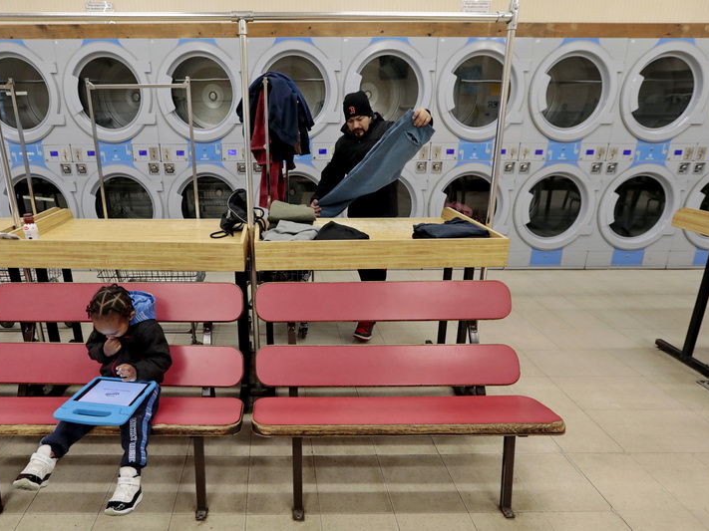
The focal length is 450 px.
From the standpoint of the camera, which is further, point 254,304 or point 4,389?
point 4,389

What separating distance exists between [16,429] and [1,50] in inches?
149

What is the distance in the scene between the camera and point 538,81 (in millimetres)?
4072

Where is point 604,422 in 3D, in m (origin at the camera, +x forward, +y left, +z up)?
(2.29, -1.28, -0.80)

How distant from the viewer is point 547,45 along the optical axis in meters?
4.00

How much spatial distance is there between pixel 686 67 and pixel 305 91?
11.9ft

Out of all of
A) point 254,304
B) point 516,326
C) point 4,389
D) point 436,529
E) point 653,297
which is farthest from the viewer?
point 653,297

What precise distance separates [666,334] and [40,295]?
3.94m

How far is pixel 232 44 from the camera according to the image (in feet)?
12.4

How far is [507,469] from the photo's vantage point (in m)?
1.70

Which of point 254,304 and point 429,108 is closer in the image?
point 254,304

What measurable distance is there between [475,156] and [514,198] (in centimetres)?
59

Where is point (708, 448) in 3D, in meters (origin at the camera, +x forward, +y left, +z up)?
(2.12, -1.67, -0.86)

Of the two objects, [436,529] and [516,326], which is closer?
[436,529]

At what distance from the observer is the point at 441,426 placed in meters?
1.60

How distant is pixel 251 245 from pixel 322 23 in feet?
8.60

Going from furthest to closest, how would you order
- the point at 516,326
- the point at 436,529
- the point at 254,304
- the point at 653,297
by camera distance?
the point at 653,297 > the point at 516,326 > the point at 254,304 > the point at 436,529

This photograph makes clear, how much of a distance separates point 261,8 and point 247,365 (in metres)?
3.47

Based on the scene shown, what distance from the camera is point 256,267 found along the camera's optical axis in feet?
6.68

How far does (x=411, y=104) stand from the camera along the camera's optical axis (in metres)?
4.35

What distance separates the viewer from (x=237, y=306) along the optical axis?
1955 mm

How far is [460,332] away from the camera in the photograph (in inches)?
99.2

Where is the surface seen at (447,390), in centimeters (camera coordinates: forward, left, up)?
(254, -53, -71)
